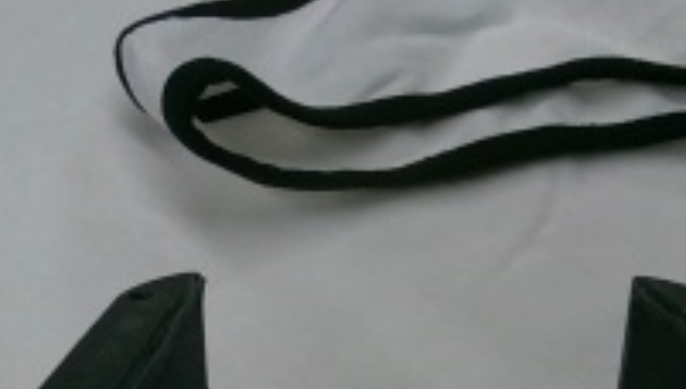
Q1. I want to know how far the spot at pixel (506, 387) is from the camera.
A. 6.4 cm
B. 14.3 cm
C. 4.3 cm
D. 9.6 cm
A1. B.

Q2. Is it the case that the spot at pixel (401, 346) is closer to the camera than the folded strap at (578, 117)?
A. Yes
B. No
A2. A.

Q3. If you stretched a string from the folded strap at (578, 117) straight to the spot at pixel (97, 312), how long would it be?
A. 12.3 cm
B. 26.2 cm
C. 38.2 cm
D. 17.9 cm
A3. A.

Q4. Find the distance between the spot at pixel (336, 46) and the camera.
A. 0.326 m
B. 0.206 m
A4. B.

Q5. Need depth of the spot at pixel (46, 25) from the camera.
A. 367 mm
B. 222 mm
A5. B.

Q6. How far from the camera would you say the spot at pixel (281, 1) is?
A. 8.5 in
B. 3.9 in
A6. A.

